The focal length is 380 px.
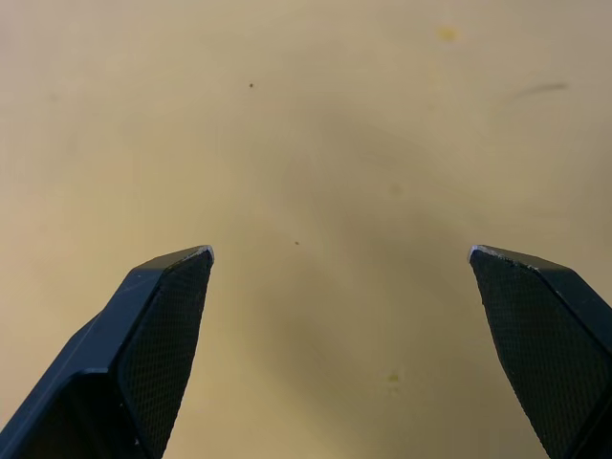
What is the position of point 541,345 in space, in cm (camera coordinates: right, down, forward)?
(4.6, 2.3, 7.1)

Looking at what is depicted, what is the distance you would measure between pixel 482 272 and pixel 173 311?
0.249 ft

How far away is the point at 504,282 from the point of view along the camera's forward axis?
3.39 inches

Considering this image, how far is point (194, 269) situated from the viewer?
89mm

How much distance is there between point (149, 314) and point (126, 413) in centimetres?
1.6

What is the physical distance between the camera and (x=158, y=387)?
2.67 inches

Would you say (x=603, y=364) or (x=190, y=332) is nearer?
(x=603, y=364)

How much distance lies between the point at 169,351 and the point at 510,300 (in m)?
0.074

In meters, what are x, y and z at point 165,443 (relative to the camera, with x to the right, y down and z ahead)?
(-0.027, 0.042, 0.071)

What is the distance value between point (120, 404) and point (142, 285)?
2.1 cm

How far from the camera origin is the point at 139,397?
0.061m

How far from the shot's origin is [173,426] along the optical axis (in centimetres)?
7.5

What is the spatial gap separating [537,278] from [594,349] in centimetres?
1.8

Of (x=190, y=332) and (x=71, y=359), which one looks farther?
(x=190, y=332)

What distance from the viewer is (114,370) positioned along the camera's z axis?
5.6cm

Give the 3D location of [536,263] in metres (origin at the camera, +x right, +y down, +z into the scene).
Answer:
(0.050, 0.008, 0.080)

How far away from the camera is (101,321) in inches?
2.45

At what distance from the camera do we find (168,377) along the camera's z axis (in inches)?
2.83

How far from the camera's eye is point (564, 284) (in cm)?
7.1
